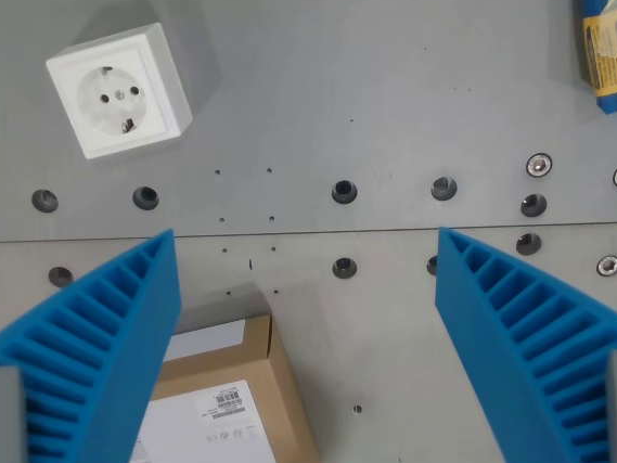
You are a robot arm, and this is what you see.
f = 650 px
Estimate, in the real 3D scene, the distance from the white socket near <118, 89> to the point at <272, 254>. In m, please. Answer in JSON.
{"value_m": 0.160}
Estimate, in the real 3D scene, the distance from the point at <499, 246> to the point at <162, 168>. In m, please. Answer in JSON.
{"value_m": 0.250}
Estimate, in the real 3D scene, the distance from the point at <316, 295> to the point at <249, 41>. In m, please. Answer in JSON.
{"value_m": 0.192}
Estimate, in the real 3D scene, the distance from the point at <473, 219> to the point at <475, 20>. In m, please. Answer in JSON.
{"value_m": 0.138}
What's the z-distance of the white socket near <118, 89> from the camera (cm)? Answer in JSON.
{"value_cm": 39.9}
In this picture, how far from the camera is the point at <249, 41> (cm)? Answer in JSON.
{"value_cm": 42.0}
